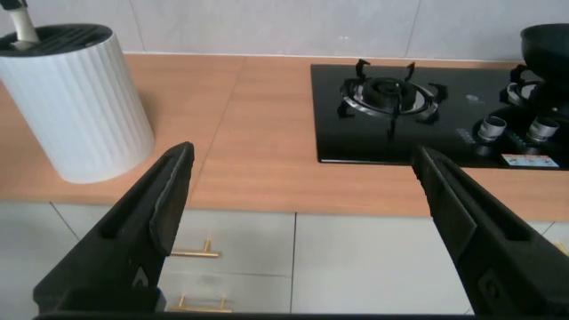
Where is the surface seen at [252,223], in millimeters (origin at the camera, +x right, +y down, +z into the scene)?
(-50, 109, 489)

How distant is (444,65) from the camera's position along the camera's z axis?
85.6 cm

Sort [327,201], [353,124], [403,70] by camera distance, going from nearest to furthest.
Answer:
1. [327,201]
2. [353,124]
3. [403,70]

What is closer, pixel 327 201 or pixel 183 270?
pixel 327 201

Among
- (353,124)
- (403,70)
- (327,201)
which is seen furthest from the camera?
(403,70)

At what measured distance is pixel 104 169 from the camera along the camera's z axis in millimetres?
455

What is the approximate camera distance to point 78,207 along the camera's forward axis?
0.480m

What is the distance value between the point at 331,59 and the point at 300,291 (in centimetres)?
65.2

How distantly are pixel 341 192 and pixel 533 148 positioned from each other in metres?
0.391

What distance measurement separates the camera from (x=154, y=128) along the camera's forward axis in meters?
0.555

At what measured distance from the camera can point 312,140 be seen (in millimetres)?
537

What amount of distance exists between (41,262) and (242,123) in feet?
1.859

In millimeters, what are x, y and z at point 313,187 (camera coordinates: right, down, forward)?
(49, 44, 458)

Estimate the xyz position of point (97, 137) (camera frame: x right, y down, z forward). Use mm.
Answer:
(-272, -32, 423)

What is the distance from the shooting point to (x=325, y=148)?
51.8 cm

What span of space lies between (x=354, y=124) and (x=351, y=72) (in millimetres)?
231

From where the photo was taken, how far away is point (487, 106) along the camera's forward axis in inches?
25.28

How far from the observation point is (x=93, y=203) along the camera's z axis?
45.4 cm

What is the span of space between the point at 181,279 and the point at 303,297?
29.3 centimetres

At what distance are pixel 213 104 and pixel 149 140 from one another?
16.6 centimetres

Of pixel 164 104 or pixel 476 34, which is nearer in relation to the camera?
pixel 164 104

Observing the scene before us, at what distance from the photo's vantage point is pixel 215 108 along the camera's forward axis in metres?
0.614
